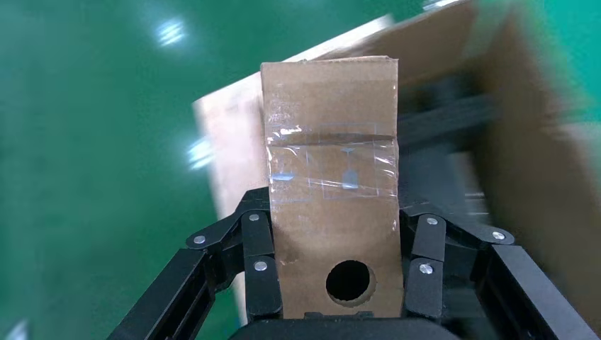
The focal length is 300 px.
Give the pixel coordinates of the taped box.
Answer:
(330,163)

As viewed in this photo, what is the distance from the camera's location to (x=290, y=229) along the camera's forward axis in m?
0.126

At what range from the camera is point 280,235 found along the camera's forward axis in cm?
12.6
